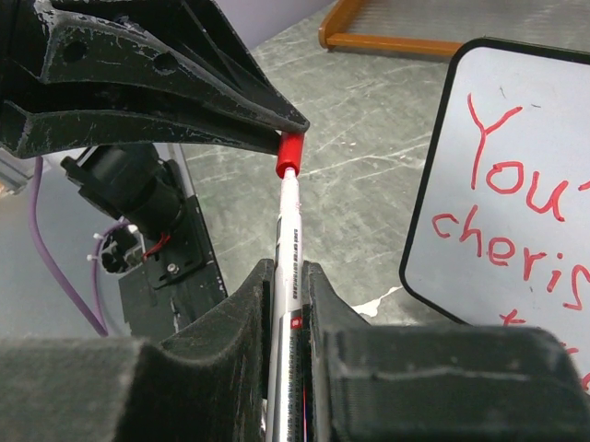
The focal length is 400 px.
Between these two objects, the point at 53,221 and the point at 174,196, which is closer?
the point at 174,196

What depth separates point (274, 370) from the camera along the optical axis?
113 millimetres

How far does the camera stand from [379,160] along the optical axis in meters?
0.467

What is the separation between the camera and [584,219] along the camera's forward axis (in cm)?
23.3

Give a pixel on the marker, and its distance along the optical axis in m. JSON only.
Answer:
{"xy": [289, 230], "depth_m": 0.152}

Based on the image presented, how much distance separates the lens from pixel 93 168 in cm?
40.2

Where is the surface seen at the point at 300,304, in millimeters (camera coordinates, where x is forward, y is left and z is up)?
(129, -2, -27)

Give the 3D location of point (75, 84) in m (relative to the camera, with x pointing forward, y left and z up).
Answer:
(0.144, 0.078, 0.049)

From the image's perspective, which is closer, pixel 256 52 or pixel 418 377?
pixel 418 377

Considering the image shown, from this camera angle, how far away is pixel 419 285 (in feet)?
1.116

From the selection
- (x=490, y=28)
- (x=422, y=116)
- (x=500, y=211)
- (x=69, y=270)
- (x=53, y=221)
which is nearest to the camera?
(x=500, y=211)

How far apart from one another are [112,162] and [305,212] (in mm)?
211

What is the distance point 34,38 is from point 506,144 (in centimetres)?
25.2

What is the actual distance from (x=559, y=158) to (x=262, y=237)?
1.025 ft

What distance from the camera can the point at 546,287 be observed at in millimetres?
263

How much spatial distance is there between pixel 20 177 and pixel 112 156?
409mm

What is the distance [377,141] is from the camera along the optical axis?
484 millimetres

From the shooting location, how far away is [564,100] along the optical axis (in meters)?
0.221
